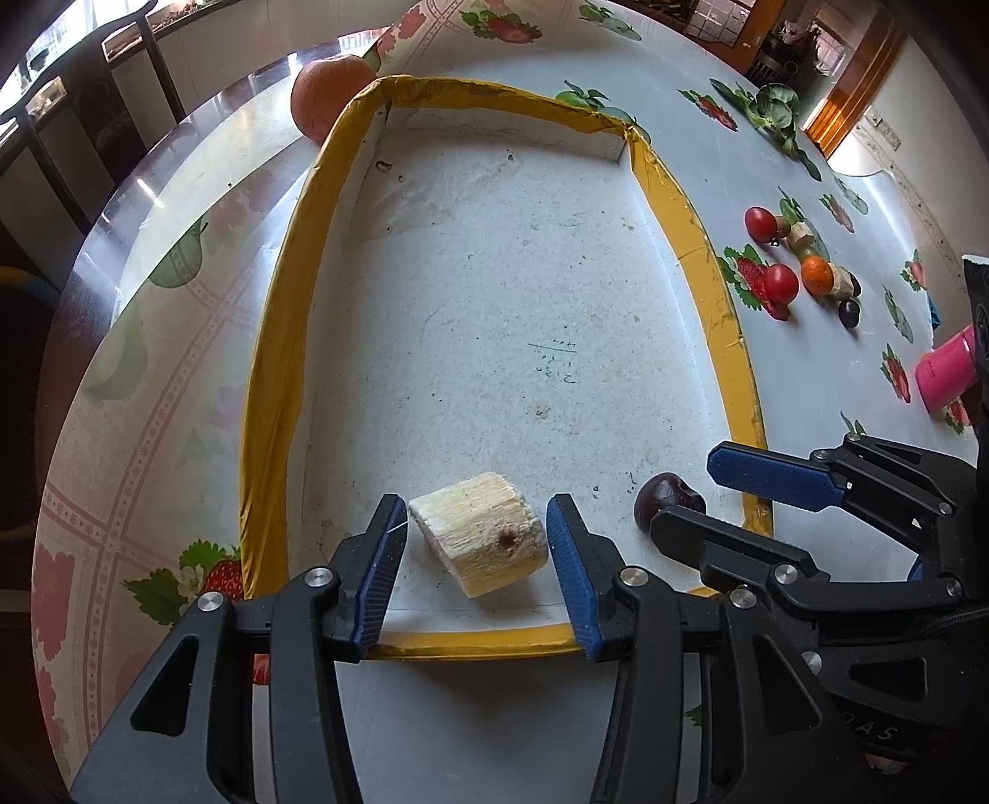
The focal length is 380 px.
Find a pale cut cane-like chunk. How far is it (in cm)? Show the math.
Location: (486, 534)
Endpoints: (438, 556), (527, 503)
Size in pixels = √((527 − 438)² + (556 − 503)²) = 104 px
True size ≈ 2.8 cm
Distance from the camera = focal length × true size ÷ size in pixels = 380 × 2.8 ÷ 104 = 10.2 cm
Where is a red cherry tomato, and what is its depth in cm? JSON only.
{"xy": [781, 280], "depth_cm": 19.7}
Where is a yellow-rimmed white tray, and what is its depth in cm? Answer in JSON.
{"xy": [499, 289], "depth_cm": 17.7}
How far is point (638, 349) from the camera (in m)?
0.174
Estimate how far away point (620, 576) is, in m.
0.075
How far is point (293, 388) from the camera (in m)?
0.121
